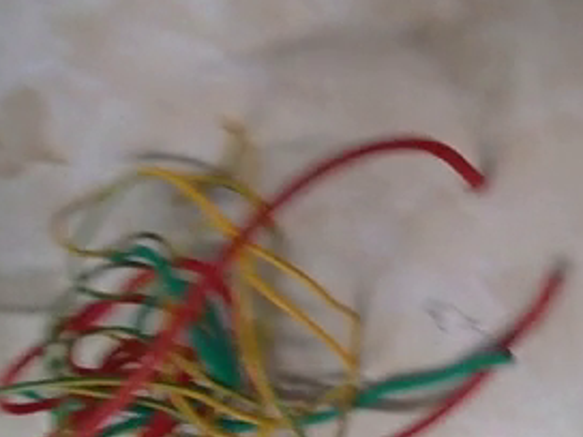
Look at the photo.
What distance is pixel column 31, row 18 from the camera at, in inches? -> 10.7in from the camera.
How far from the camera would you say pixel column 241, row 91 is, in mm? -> About 224mm from the camera.
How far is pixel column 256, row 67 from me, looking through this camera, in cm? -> Depth: 21.9cm.
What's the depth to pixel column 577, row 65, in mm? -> That's 166mm.
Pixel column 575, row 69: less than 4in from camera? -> no
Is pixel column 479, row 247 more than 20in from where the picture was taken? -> no
